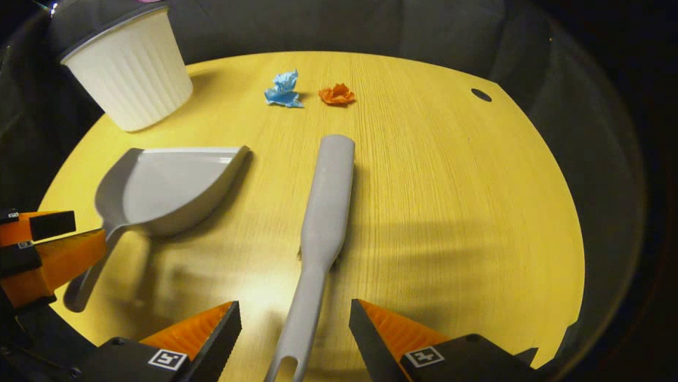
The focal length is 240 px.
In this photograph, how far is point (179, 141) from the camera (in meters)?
0.289

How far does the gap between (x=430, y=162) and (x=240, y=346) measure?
30.2 cm

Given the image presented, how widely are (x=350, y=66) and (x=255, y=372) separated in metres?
0.552

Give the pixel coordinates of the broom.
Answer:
(316, 246)

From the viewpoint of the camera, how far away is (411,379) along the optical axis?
58 millimetres

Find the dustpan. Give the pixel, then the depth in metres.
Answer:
[157,187], 0.239 metres

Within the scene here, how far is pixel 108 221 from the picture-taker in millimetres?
158

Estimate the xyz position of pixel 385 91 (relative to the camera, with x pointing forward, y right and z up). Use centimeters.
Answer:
(37.5, 8.6, 19.2)

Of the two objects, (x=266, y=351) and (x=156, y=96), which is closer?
(x=266, y=351)

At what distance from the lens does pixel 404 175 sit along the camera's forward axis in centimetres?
26.7

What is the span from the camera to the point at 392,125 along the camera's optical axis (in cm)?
31.9

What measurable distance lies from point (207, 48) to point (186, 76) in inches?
14.35

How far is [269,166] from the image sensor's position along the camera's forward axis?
0.263m

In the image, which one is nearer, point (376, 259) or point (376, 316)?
point (376, 316)

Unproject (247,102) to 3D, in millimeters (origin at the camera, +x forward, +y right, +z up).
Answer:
(343, -136, 166)

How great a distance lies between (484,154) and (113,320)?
536 mm

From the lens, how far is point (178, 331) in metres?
0.076

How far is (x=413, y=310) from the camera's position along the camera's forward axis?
0.592ft
